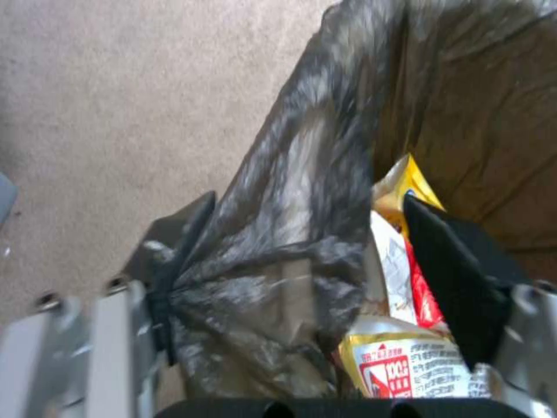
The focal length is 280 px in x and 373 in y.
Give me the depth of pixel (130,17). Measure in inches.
16.7 inches
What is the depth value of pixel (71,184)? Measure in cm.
33.7 centimetres
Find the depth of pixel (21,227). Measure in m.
0.315 metres
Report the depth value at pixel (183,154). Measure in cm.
37.2 centimetres
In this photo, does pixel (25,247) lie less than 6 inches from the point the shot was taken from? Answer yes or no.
no
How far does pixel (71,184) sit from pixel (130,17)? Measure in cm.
21.3 centimetres
